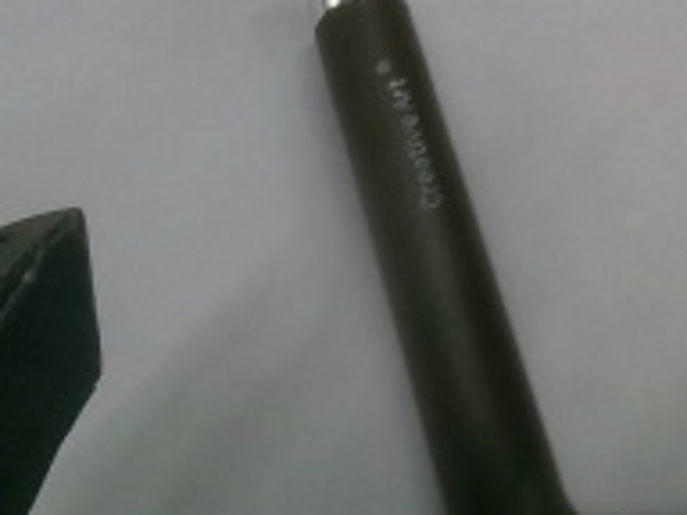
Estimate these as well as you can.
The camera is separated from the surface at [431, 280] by 127 mm.
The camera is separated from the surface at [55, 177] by 145 mm.
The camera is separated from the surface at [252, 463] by 132 mm.
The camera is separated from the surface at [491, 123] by 157 mm.
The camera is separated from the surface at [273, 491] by 131 mm.
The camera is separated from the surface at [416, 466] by 134 mm.
